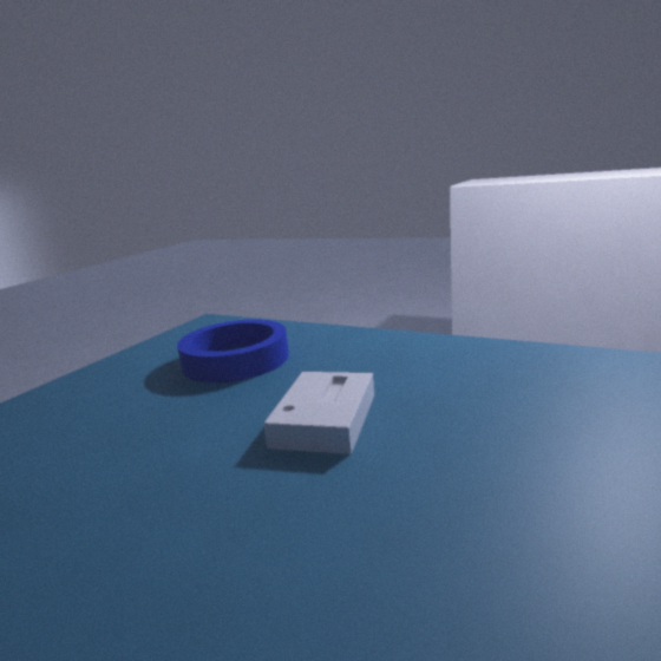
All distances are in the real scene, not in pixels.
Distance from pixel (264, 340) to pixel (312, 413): 14 centimetres
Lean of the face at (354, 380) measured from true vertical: 90°
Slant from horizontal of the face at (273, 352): 90°
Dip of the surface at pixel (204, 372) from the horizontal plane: 90°
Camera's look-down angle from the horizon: 19°
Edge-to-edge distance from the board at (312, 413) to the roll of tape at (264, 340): 6 centimetres
